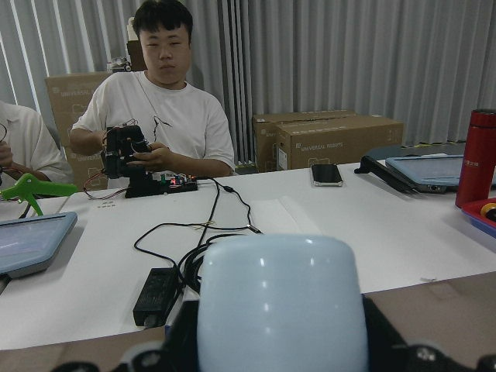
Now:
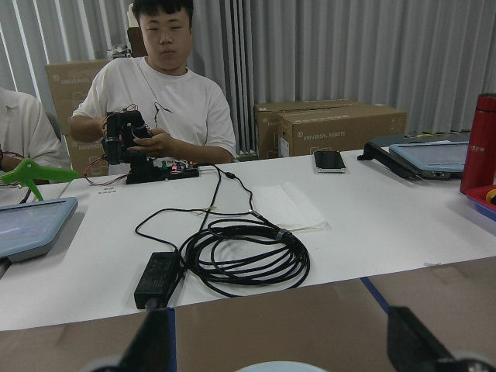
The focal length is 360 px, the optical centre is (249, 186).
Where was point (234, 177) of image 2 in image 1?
[232, 190]
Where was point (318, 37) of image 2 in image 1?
[316, 49]
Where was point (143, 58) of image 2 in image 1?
[143, 72]
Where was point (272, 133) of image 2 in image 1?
[270, 144]
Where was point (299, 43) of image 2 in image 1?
[297, 55]
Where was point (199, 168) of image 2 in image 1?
[198, 182]
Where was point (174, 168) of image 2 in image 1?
[173, 182]
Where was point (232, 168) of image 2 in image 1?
[230, 182]
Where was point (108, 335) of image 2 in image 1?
[107, 355]
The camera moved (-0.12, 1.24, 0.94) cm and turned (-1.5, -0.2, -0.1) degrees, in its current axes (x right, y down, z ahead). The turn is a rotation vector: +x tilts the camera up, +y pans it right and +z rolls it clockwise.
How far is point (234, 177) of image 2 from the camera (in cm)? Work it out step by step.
Same point in image 1: (232, 190)
Lens distortion: small
Corrected for the turn = (232, 190) rotated by (1.5, 0.2, 0.1) degrees = (233, 181)
Parallax in y = 181 - 177 = 4 px, too small to triangulate
Depth ≈ 97.6 cm
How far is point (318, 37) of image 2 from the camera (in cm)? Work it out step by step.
Same point in image 1: (316, 49)
Lens distortion: small
Corrected for the turn = (316, 49) rotated by (1.5, 0.2, 0.1) degrees = (318, 38)
Parallax in y = 38 - 37 = 1 px, too small to triangulate
Depth ≈ 321.0 cm
